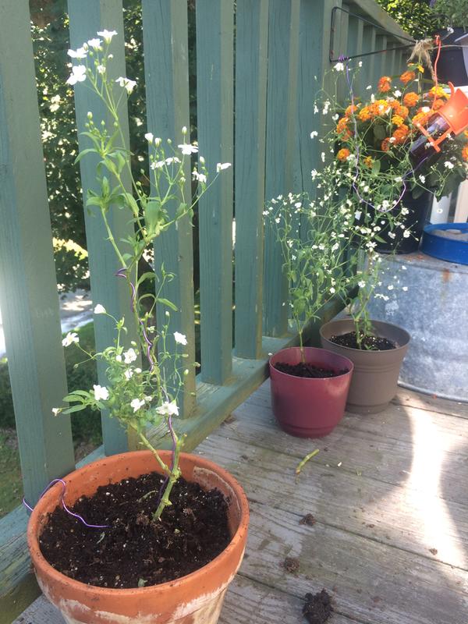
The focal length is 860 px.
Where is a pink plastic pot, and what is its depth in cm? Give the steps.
Location: (310, 394)
Opposite edges: (302, 437), (317, 349)
Span in pixels = √((317 - 302)² + (437 - 349)²) = 89 px
True span ≈ 13.9 cm
Distance from the camera = focal length · true span / span in pixels = 860 · 13.9 / 89 = 134.3 cm
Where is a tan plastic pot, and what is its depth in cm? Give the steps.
Location: (370, 365)
Opposite edges: (352, 320), (381, 410)
Span in pixels = √((381 - 352)² + (410 - 320)²) = 95 px
True span ≈ 16.0 cm
Distance from the camera = focal length · true span / span in pixels = 860 · 16.0 / 95 = 144.8 cm
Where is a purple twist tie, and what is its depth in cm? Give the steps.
Location: (65, 505)
Opposite edges: (43, 491), (108, 528)
Span in pixels = √((108 - 43)² + (528 - 491)²) = 75 px
True span ≈ 8.2 cm
Distance from the camera = focal length · true span / span in pixels = 860 · 8.2 / 75 = 94.0 cm
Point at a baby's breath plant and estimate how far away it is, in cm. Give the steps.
Location: (150, 221)
Opposite edges: (108, 30), (154, 518)
Span in pixels = √((154 - 108)² + (518 - 30)²) = 490 px
True span ≈ 53.7 cm
Distance from the camera = focal length · true span / span in pixels = 860 · 53.7 / 490 = 94.2 cm
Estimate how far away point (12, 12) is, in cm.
84.8
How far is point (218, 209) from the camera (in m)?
1.27
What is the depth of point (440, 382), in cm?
155.0
